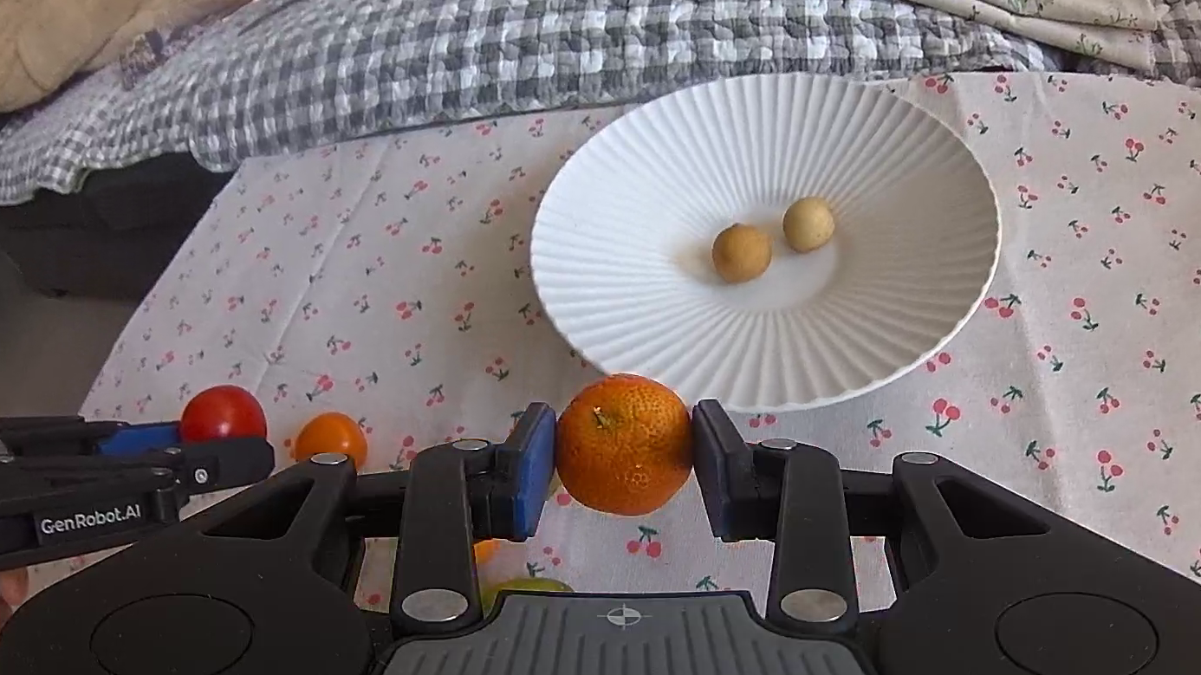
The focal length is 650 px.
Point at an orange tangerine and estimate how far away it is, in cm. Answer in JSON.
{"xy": [623, 444], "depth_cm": 12.7}
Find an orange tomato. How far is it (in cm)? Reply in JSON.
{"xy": [331, 436], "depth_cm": 27.1}
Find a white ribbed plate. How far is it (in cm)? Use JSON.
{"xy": [626, 269], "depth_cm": 30.6}
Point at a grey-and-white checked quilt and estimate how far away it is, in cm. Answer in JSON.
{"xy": [539, 9], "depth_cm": 45.5}
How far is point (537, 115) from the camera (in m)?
0.446
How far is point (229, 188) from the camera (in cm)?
50.4
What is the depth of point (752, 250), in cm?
29.4
